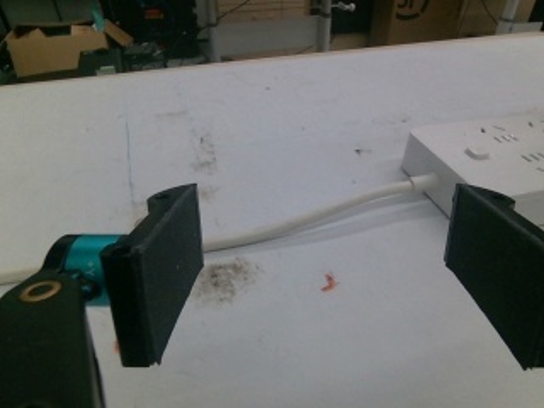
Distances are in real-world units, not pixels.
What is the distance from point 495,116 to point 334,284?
0.27 meters

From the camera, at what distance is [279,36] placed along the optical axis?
1.91 m

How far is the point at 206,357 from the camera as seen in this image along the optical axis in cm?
15.8

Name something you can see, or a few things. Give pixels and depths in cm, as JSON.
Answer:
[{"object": "strip", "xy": [529, 170], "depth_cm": 21.0}]

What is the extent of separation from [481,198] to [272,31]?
1998 millimetres

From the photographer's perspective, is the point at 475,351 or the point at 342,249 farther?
the point at 342,249

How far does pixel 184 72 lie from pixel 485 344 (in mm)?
413

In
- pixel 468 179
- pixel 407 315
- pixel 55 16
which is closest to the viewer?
pixel 407 315

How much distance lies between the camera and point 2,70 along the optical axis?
2393 millimetres

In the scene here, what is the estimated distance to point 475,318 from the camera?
16.7cm

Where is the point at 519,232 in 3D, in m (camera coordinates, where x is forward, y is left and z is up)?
(0.076, -0.053, -0.006)

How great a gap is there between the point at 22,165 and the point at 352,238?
248mm

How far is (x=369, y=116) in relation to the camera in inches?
13.39

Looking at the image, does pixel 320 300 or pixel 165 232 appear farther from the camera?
pixel 320 300

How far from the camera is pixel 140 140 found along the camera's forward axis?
312mm

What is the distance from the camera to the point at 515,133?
24.8 centimetres

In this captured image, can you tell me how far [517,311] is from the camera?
7.6 centimetres

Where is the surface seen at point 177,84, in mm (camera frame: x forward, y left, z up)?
(416, 104, 133)
